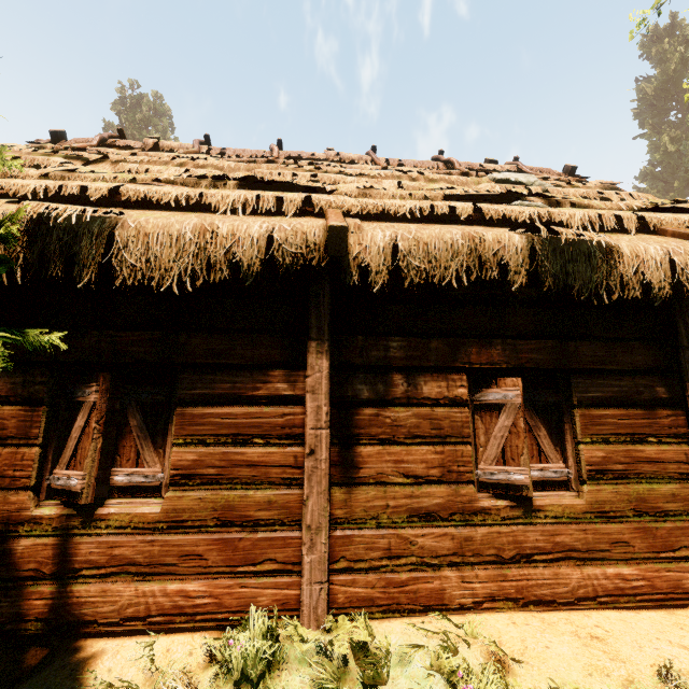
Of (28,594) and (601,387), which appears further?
(601,387)

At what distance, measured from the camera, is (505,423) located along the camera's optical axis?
11.3 ft

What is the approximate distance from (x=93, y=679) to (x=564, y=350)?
4.90 m

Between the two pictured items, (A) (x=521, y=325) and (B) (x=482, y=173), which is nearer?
(A) (x=521, y=325)

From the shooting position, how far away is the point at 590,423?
11.6 feet

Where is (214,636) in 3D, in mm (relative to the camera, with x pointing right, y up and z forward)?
(-1086, -2446, 2883)

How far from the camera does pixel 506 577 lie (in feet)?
10.4

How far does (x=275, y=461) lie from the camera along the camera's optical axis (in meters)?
3.21

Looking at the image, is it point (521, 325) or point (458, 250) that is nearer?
point (458, 250)

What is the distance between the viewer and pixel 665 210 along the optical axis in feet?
16.1

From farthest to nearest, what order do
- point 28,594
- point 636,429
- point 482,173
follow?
1. point 482,173
2. point 636,429
3. point 28,594

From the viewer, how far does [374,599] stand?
10.00 feet

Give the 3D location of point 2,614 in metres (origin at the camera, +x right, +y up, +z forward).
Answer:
(-2.78, -2.19, 2.80)

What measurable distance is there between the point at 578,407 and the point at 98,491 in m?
9.90

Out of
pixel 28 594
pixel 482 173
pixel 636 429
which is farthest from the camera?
pixel 482 173

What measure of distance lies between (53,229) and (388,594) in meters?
4.40

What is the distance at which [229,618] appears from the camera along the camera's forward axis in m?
2.91

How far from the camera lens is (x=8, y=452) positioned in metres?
3.04

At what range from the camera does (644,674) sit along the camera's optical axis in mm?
2369

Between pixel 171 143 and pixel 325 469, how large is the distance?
26.3 ft

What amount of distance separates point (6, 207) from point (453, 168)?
765 cm

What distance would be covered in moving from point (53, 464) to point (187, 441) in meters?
1.24

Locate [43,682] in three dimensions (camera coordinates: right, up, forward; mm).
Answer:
(-2102, -2357, 2406)
